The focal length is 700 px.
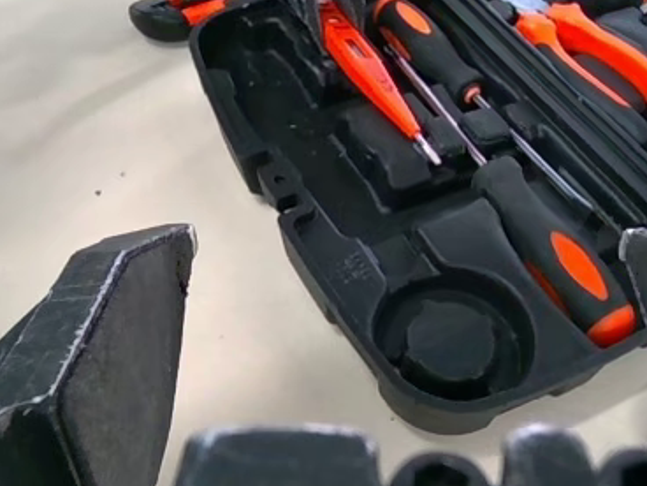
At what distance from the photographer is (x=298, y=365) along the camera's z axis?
0.25 meters

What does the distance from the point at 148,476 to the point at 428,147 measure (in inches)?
9.53

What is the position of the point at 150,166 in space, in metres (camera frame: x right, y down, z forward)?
(-0.076, -0.034, 0.310)

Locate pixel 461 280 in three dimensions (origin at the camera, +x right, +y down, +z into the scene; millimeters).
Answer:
(53, 14, 263)

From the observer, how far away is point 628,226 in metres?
0.28

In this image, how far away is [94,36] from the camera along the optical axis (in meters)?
0.37

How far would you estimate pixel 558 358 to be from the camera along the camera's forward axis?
235 millimetres

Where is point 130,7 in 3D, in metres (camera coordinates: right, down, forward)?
(-0.101, -0.124, 0.368)

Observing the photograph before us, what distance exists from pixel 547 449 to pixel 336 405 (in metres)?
0.19

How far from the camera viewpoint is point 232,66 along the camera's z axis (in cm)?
34.5

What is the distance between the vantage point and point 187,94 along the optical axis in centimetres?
34.2

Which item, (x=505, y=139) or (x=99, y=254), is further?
(x=505, y=139)

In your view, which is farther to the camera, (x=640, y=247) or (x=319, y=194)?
(x=319, y=194)

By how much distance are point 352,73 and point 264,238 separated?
0.316 feet

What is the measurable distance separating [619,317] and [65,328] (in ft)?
0.73

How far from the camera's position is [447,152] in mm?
302

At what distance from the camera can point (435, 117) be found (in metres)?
0.32

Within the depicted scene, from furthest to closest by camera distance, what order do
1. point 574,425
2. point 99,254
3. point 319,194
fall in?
1. point 319,194
2. point 574,425
3. point 99,254

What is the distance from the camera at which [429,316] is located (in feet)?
0.83

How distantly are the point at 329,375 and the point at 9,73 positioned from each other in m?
0.23

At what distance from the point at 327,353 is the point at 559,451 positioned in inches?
8.10

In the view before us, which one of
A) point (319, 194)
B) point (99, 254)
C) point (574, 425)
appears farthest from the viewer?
point (319, 194)
